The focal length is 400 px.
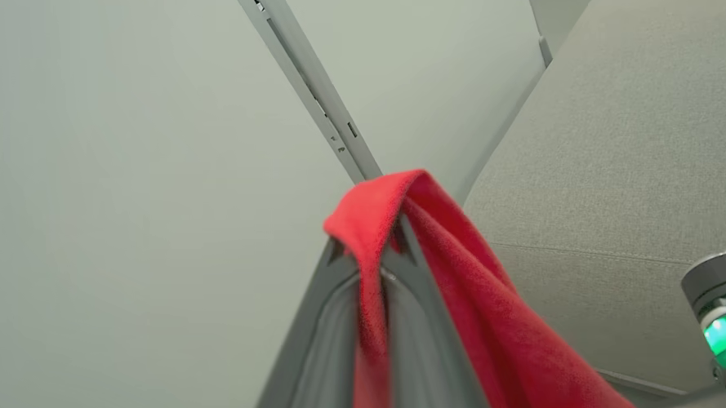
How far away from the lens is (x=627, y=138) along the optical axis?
59.2cm

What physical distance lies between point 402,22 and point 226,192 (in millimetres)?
501

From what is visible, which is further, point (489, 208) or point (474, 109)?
point (474, 109)

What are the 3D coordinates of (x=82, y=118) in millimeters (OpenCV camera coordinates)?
(-337, -103, 466)

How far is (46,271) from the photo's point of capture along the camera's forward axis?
18.31 inches

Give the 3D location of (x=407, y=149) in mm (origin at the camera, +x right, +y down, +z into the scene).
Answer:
(99, -121, 877)

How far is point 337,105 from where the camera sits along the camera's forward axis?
71.0 cm

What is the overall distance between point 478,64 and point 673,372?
2.632ft

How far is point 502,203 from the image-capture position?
64.5cm

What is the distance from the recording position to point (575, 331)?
21.94 inches

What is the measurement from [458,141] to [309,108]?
46.3 centimetres

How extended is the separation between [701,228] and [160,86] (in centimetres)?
68.6

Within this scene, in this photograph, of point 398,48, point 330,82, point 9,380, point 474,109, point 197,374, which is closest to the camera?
point 9,380

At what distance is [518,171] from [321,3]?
0.446 m

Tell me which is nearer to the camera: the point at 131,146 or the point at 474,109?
the point at 131,146

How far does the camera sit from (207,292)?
0.604 m

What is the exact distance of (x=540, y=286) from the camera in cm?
56.3

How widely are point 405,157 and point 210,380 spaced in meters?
0.560

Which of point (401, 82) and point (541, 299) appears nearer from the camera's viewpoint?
point (541, 299)

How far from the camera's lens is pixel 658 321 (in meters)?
0.463

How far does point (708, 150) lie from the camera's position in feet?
1.646

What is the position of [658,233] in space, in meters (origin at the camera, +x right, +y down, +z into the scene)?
(0.349, 0.035, 0.468)

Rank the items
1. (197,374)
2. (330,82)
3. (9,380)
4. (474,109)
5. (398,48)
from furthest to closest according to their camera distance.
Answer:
(474,109) → (398,48) → (330,82) → (197,374) → (9,380)
